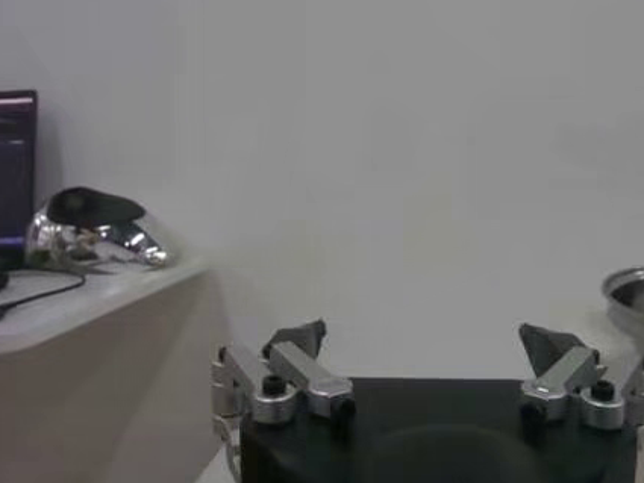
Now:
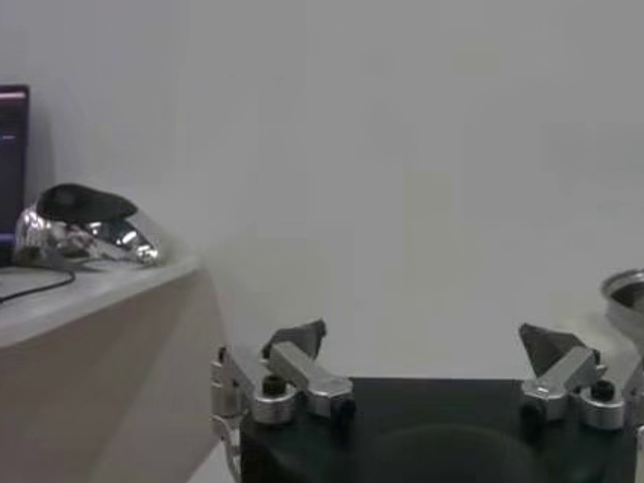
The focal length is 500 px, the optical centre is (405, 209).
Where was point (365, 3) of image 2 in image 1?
[367, 5]
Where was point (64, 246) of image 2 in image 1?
[73, 248]
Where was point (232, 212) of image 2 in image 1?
[238, 214]
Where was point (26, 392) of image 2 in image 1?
[38, 392]
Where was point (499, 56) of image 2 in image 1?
[500, 56]
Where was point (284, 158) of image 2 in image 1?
[288, 159]
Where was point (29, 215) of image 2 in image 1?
[39, 219]
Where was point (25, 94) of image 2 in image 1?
[32, 99]
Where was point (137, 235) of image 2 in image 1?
[145, 237]
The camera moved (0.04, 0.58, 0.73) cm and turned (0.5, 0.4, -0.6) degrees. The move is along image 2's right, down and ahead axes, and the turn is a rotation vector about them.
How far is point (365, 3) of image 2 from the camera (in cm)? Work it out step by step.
Match in image 1: (367, 5)
Lens distortion: small
With the camera's turn undone = (367, 5) rotated by (-0.5, -0.4, 0.6) degrees = (366, 10)
Disparity in y = 10 - 3 = 7 px, too small to triangulate
Depth ≈ 69.4 cm
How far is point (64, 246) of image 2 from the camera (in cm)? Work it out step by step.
Match in image 1: (73, 248)
Lens distortion: small
With the camera's turn undone = (73, 248) rotated by (-0.5, -0.4, 0.6) degrees = (67, 249)
Disparity in x = 67 - 64 = 3 px, too small to triangulate
Depth ≈ 67.0 cm
